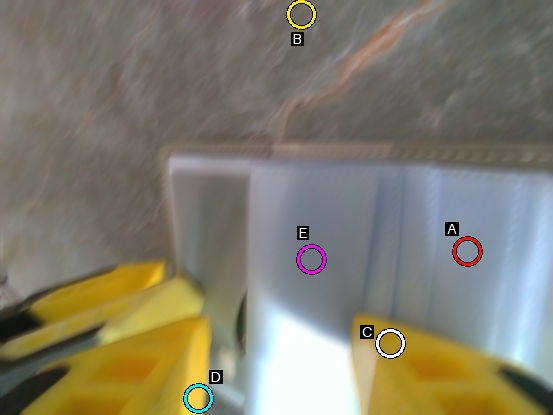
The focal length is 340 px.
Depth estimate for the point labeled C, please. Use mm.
Somewhere near 74 mm.
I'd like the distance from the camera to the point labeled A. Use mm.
The camera is 73 mm from the point labeled A.
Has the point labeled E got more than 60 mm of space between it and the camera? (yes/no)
yes
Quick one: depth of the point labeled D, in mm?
The point labeled D sits about 84 mm away.
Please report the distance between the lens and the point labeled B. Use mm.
Approximately 104 mm.
